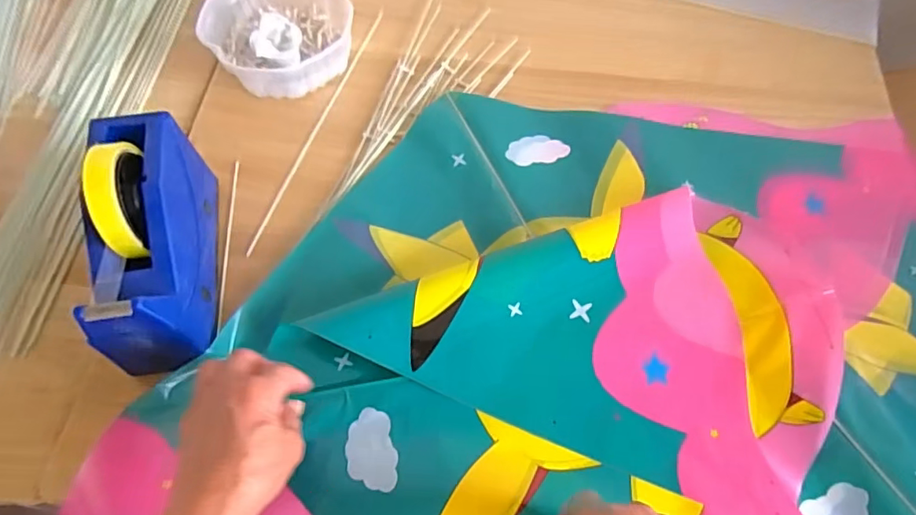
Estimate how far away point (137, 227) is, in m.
0.416
